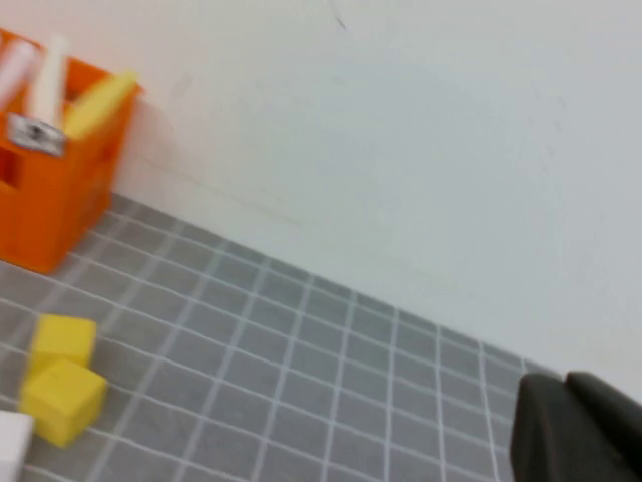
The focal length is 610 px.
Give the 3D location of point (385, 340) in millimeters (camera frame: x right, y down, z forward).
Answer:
(66, 84, 596)

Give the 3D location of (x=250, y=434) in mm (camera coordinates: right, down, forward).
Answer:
(-50, 132, 449)

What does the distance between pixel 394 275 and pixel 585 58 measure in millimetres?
261

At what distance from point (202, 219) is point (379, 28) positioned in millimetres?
255

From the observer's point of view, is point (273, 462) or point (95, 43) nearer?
point (273, 462)

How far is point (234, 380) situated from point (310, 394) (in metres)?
0.065

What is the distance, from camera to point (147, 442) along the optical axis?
411 mm

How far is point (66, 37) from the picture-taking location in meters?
0.551

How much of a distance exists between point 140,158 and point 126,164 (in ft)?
0.054

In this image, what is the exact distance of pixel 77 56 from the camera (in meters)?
0.558

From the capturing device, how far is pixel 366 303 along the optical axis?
0.632m

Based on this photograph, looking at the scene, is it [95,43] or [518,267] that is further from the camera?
[518,267]

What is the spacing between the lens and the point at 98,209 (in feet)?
1.847

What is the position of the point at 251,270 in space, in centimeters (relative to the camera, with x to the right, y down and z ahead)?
(-6.7, 1.6, 60.1)

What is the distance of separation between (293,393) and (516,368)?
27.4 centimetres

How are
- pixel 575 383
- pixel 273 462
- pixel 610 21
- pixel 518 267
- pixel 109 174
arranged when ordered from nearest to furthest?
1. pixel 575 383
2. pixel 273 462
3. pixel 610 21
4. pixel 109 174
5. pixel 518 267

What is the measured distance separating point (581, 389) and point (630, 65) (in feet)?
1.557

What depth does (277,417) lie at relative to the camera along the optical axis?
471 mm

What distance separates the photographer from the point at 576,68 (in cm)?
50.2

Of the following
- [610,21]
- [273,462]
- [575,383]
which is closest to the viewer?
[575,383]

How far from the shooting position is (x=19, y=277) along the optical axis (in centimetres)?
48.4

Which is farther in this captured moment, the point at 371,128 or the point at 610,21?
the point at 371,128

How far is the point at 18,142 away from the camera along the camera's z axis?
1.405 ft
